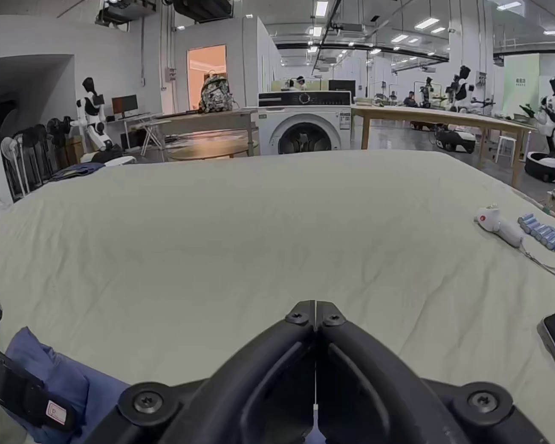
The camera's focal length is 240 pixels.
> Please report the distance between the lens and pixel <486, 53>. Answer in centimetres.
350.9 centimetres
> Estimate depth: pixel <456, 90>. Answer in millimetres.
2958 millimetres
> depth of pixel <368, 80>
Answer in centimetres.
668.2 centimetres
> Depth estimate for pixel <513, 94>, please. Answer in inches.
103.4 inches
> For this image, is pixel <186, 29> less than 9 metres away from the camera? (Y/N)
Y
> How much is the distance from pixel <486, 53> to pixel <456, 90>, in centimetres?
304.9 centimetres
